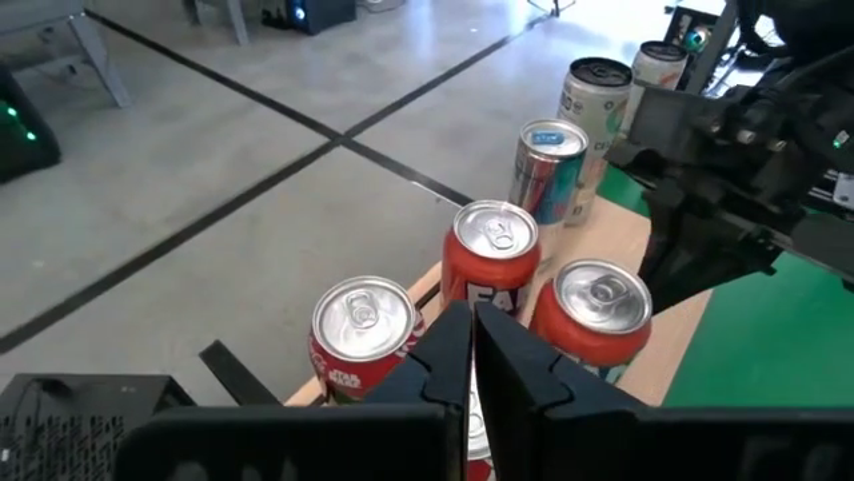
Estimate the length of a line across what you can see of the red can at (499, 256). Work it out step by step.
Real span ≈ 6.1 cm
Opposite edges: (443, 249), (538, 262)
Span in the image = sqrt((538 - 443)^2 + (262 - 249)^2) = 96 px
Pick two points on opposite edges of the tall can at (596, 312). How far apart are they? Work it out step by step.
Real span ≈ 4.5 cm
Opposite edges: (551, 280), (642, 345)
Span in the image = sqrt((642 - 551)^2 + (345 - 280)^2) = 112 px
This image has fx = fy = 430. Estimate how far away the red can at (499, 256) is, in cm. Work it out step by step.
Distance = focal length * real span / span in the image = 430 * 6.1 / 96 = 27.3 cm
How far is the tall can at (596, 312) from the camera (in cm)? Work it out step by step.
Distance = focal length * real span / span in the image = 430 * 4.5 / 112 = 17.3 cm
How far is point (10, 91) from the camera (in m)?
1.62
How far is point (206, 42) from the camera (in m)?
2.73
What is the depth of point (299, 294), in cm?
136.2
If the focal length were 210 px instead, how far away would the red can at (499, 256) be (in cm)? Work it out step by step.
Distance = focal length * real span / span in the image = 210 * 6.1 / 96 = 13.3 cm
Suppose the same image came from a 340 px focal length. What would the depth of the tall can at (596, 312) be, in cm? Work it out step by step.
Distance = focal length * real span / span in the image = 340 * 4.5 / 112 = 13.7 cm
